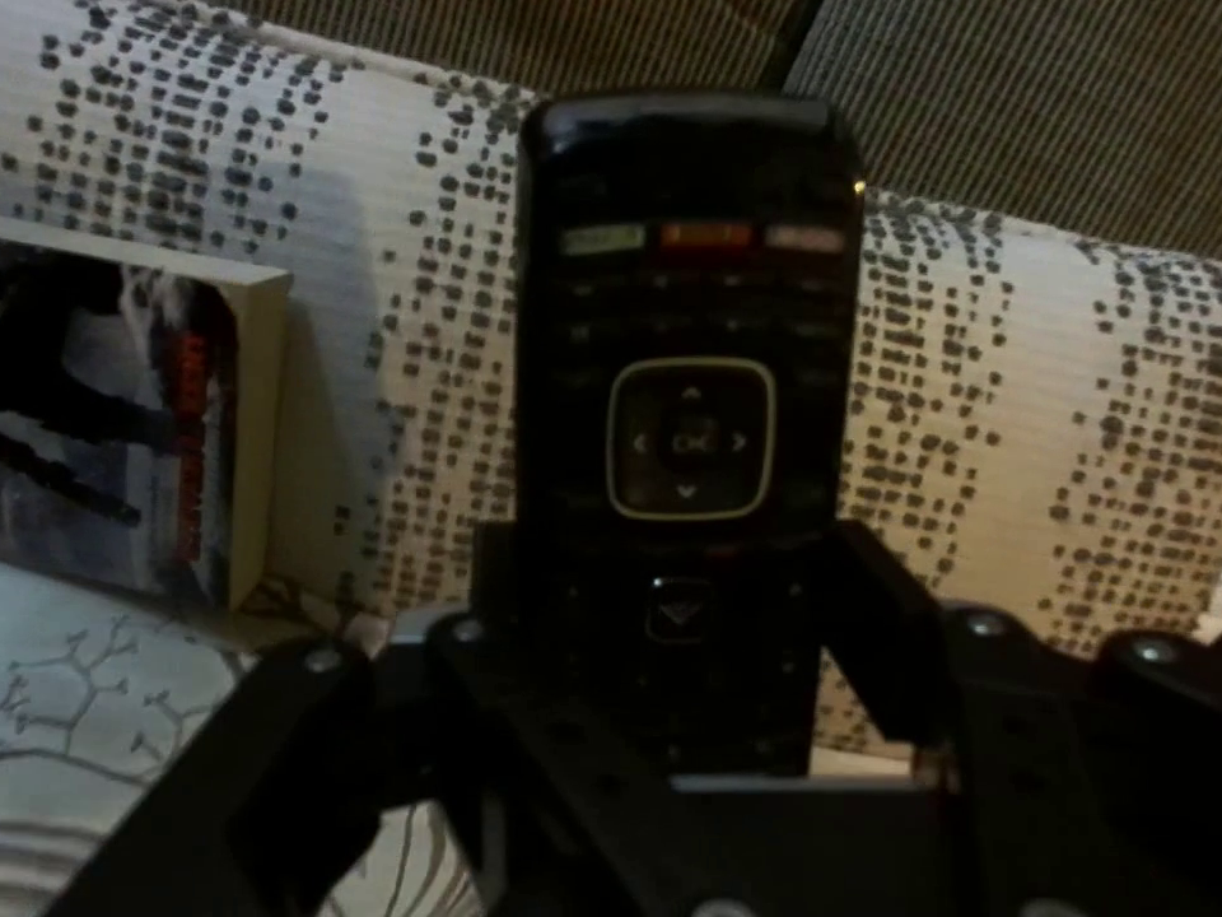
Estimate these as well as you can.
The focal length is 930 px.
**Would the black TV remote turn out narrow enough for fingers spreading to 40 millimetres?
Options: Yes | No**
No

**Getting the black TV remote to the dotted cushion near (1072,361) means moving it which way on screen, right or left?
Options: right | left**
right

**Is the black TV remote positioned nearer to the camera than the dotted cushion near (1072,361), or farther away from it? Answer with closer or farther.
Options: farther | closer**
closer

